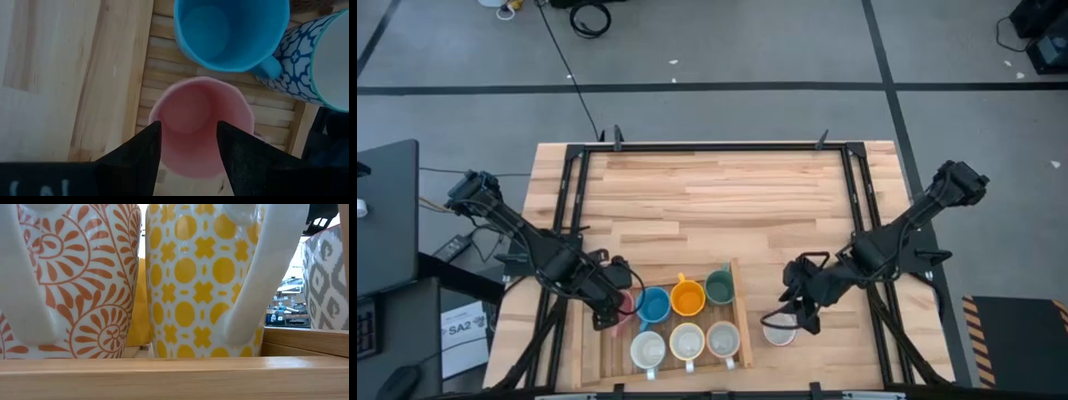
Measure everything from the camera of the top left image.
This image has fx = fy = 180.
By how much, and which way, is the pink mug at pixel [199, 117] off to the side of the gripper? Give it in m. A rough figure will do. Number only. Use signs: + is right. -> 0.02
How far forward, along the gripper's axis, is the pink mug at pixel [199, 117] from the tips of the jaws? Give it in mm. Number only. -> 107
